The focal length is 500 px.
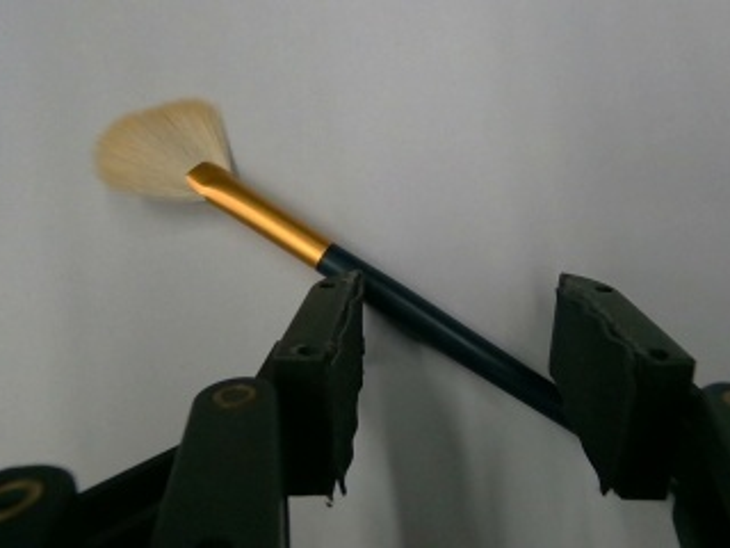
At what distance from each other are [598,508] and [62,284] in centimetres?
13.0

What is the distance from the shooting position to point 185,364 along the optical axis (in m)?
0.116

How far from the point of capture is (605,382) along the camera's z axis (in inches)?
2.60

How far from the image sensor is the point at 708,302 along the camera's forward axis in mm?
102

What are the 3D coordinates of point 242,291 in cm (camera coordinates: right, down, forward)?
(-2.7, 0.4, 11.6)

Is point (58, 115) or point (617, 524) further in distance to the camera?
point (58, 115)

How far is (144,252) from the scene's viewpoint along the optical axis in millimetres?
119

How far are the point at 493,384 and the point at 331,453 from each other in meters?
0.048

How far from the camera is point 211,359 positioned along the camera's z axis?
0.115 metres

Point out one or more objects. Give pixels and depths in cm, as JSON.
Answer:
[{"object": "fan brush", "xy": [270, 224], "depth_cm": 11.3}]

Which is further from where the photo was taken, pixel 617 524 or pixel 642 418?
pixel 617 524

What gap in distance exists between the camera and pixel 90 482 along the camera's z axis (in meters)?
0.116

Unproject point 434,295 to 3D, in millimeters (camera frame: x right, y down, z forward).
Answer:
(16, 5, 110)

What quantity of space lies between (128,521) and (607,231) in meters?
0.102

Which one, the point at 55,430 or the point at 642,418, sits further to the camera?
the point at 55,430

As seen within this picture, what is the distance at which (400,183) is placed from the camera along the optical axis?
11.3 centimetres

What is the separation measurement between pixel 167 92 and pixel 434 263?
2.96 inches

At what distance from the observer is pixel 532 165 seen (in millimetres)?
109
